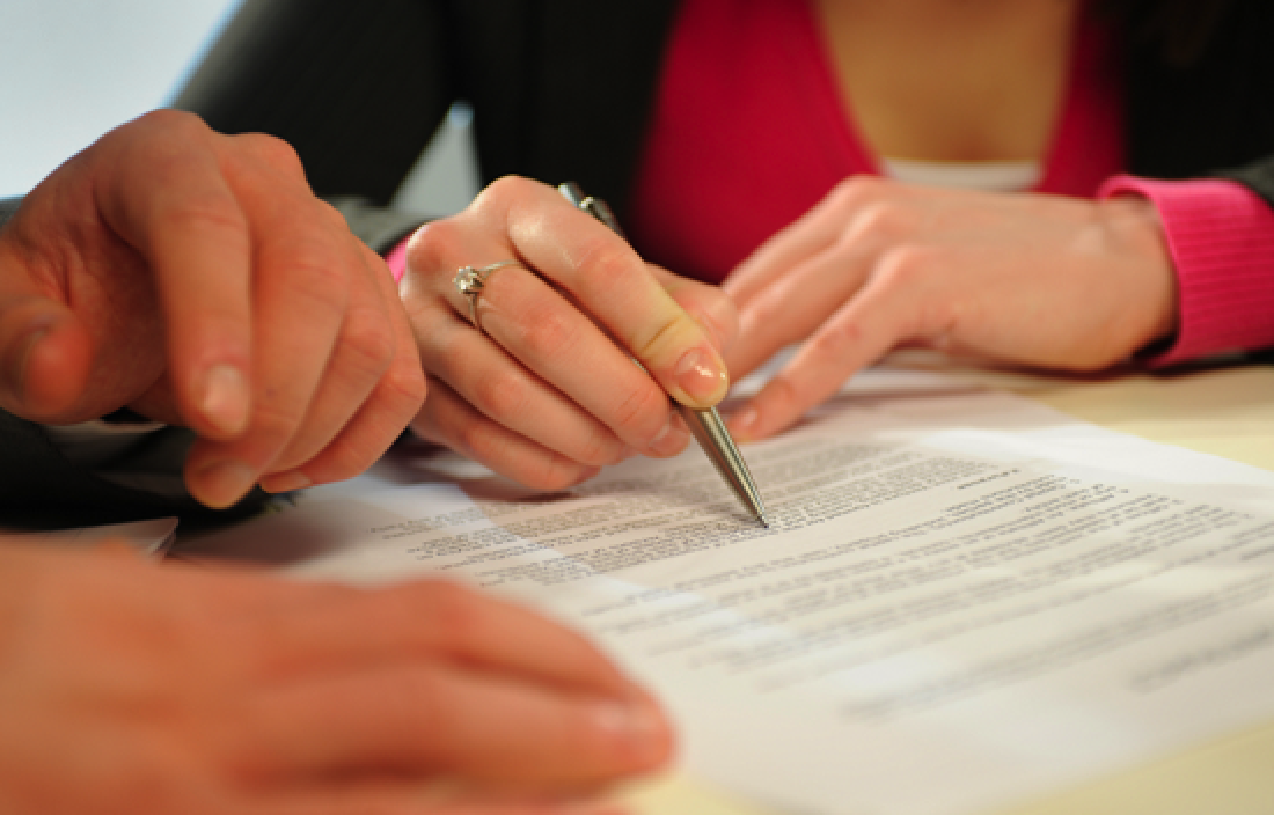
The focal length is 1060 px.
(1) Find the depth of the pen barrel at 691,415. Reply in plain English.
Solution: The pen barrel at 691,415 sits about 34.5 cm away.
